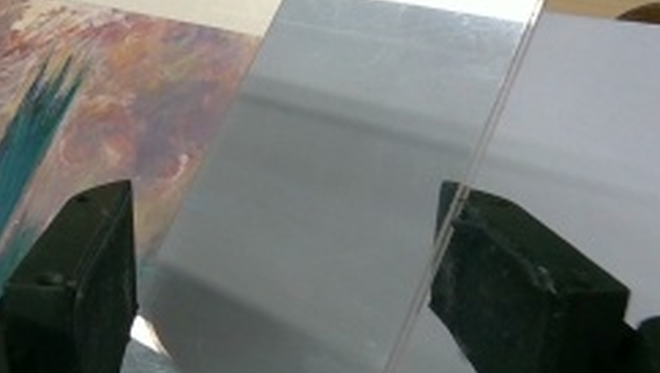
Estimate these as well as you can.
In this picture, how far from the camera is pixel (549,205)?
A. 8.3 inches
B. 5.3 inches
A
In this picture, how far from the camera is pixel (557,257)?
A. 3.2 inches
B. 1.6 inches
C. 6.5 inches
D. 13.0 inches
A
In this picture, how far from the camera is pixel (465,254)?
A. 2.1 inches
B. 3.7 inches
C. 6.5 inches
B
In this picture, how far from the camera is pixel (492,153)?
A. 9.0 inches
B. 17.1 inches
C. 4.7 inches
A
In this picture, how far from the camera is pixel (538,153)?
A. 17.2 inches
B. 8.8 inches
B
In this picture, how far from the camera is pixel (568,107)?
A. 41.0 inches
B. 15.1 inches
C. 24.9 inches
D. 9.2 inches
D
